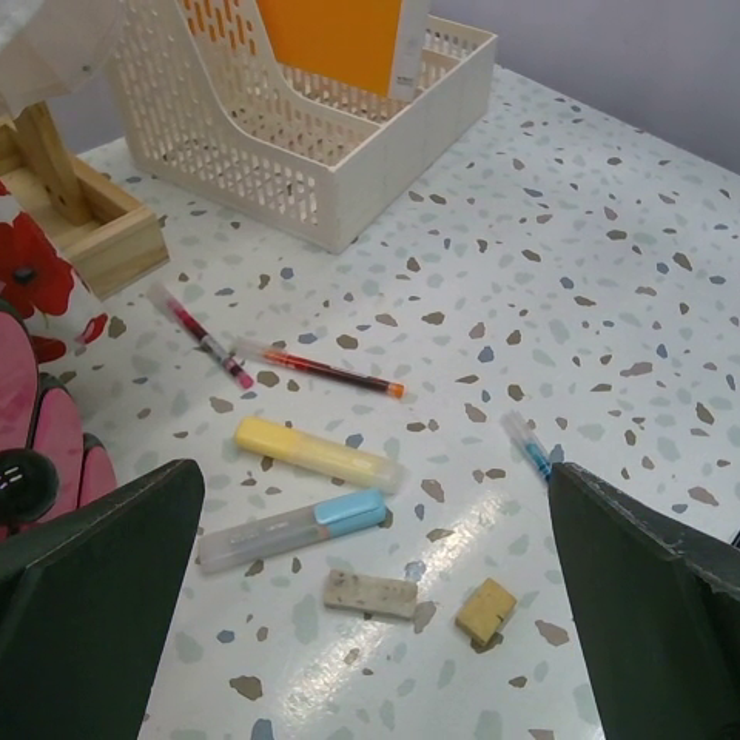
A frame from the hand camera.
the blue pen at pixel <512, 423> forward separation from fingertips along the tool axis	0.190 m
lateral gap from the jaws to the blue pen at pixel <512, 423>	0.087 m to the right
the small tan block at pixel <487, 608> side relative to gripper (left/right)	Right
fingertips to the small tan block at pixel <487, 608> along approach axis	0.051 m
